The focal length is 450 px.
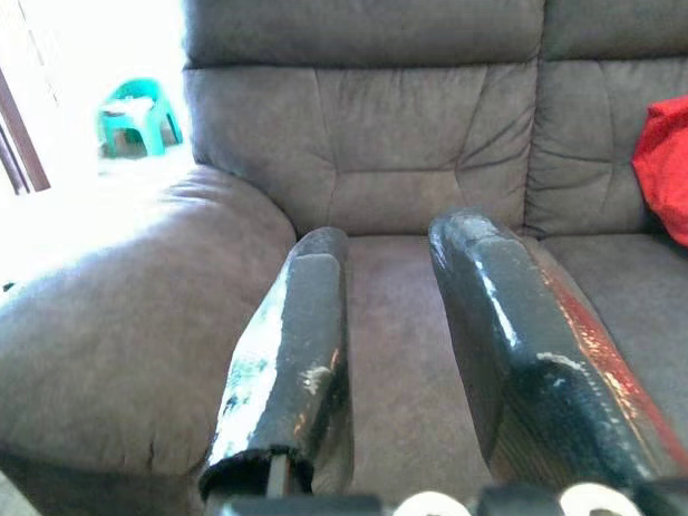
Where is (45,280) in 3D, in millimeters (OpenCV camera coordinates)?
(-329, 25, 498)

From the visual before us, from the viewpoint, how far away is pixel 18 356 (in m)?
0.41

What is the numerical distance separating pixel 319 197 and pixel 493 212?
1.065 feet

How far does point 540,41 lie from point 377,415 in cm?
70.8

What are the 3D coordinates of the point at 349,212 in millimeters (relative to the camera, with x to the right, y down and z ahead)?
(10, -84, 836)

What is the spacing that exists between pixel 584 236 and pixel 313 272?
88.1 cm

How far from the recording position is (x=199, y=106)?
847 mm

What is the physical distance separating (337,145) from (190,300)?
1.390ft

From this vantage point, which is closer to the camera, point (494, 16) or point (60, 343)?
point (60, 343)

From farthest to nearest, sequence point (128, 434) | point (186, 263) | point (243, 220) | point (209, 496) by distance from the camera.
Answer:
1. point (243, 220)
2. point (186, 263)
3. point (128, 434)
4. point (209, 496)

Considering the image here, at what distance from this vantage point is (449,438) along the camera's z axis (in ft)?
1.53

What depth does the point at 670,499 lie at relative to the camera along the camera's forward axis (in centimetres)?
5.2

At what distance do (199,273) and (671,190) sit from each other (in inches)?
29.30

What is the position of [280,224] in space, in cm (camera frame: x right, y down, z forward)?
(-11.5, -6.0, 82.0)

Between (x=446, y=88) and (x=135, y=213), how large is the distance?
0.57 metres

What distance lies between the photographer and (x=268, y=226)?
78.3 centimetres

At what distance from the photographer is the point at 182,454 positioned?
1.424ft

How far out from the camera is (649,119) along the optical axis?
77.3 centimetres

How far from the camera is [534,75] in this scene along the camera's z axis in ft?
2.67

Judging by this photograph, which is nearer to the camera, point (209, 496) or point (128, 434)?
point (209, 496)

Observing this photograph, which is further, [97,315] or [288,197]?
[288,197]

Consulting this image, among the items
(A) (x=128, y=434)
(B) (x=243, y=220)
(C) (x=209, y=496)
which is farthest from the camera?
(B) (x=243, y=220)

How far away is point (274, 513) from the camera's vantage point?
0.05 m
